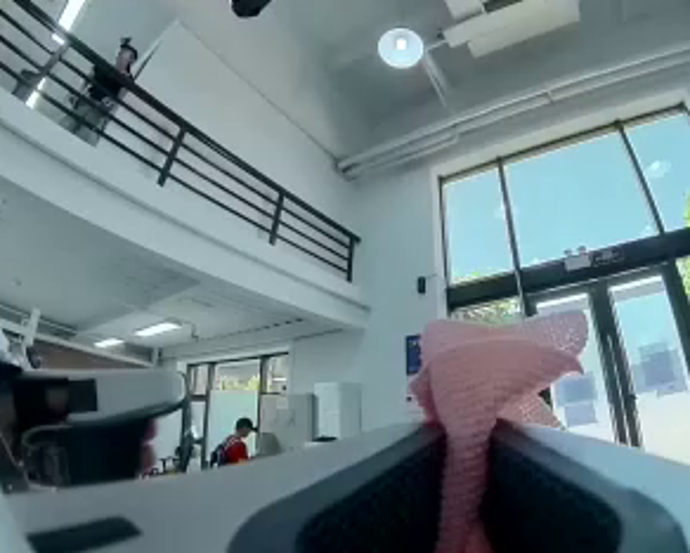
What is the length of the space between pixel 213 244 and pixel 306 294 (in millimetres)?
1138

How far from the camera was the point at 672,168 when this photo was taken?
2.834m

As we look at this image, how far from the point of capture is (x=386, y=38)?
3568 millimetres

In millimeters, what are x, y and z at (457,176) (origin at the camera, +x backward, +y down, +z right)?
(-4824, -1470, 1574)

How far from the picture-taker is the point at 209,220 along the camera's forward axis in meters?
3.038

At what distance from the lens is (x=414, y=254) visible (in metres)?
4.452

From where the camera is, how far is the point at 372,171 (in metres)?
5.232

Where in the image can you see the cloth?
(473, 466)

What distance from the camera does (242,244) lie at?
3.262m

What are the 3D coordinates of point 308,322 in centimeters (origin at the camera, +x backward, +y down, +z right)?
(-509.4, 63.5, -51.4)

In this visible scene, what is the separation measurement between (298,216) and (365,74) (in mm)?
2476

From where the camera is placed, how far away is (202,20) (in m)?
3.867

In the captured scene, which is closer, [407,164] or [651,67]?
[651,67]

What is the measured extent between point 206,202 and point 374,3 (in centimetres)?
323.5

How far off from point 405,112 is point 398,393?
4.120 metres

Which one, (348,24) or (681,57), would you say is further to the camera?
(348,24)

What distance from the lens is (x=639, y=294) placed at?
2816 millimetres

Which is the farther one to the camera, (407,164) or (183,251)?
(407,164)
